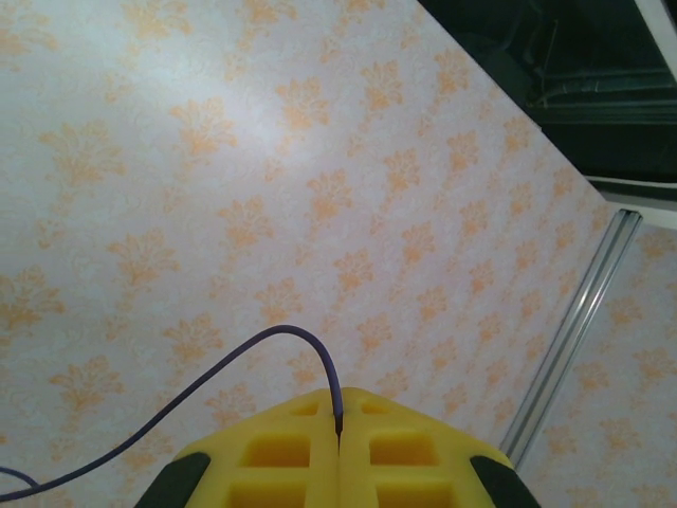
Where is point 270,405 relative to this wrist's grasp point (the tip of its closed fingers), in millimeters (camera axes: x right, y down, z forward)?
(-73, 136, 378)

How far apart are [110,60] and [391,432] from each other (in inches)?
13.63

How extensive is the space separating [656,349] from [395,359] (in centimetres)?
43.7

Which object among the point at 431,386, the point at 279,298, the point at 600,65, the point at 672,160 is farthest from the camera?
the point at 672,160

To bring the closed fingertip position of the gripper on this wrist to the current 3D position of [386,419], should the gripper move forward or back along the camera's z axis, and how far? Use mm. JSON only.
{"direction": "back", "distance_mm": 19}

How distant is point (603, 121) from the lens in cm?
305.2

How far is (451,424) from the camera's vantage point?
65.7cm

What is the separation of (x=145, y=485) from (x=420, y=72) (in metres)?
0.52

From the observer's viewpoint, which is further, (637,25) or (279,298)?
(637,25)

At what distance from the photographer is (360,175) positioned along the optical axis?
1.470 ft

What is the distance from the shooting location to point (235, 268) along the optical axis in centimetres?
40.6

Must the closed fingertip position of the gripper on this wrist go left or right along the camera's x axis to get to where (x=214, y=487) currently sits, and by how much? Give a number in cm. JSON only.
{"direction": "left", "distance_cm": 1.8}

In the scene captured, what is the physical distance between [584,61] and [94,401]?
129.84 inches

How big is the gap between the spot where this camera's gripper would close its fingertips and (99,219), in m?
0.31

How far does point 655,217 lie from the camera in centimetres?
305.5

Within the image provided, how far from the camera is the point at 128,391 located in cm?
38.5

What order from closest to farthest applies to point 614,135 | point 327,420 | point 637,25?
point 327,420 < point 637,25 < point 614,135

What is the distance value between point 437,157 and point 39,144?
391 mm

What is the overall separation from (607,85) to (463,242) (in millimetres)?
2750

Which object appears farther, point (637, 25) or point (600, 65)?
point (600, 65)

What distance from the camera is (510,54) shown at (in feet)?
9.27

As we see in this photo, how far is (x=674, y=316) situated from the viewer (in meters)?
0.65

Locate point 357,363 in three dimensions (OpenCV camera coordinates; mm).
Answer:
(30, 136, 522)

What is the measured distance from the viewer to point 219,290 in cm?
40.3

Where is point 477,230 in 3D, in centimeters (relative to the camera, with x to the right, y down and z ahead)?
(19.6, -3.4, 56.5)

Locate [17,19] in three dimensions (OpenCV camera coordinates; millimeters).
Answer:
(-213, -159, 279)

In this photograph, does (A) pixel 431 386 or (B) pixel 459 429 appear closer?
(A) pixel 431 386
